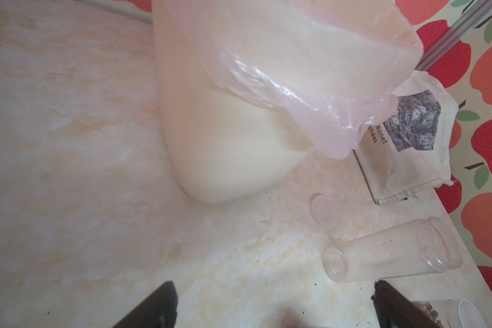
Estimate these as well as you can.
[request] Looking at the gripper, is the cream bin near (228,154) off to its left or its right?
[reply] Left.
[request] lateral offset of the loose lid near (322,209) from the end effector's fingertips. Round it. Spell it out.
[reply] Right: nine centimetres.
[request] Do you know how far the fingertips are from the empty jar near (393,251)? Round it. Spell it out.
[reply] Twenty-one centimetres.
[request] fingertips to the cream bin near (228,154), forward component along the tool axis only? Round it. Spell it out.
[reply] Eleven centimetres.
